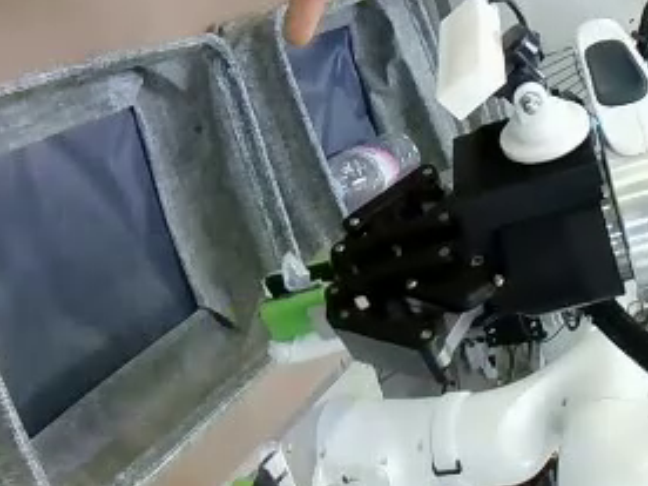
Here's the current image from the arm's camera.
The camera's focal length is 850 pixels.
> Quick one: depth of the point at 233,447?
Maybe 645 mm.
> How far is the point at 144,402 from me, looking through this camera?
Close to 557 mm.
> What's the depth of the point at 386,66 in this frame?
That's 892 mm.
